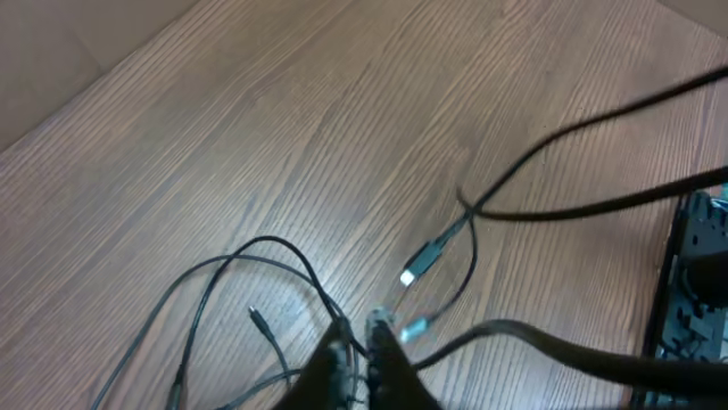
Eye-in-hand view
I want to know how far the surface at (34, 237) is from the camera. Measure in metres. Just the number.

0.384

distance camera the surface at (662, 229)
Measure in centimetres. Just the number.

51.1

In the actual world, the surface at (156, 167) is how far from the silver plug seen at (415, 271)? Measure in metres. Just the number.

0.328

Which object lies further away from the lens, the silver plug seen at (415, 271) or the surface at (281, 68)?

surface at (281, 68)

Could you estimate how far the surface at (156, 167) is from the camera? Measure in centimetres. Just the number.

43.3

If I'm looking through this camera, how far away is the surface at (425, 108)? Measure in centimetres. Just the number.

52.6

